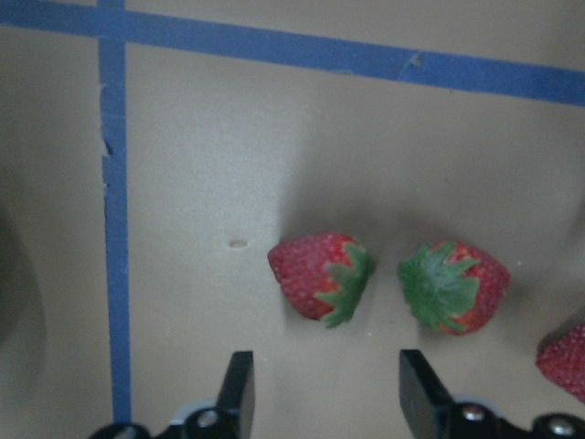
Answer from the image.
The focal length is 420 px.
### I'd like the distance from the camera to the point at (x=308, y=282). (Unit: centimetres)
13.4

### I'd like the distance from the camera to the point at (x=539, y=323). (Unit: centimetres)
15.6

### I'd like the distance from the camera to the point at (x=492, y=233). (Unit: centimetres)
14.7

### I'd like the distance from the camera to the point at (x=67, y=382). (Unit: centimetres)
20.5

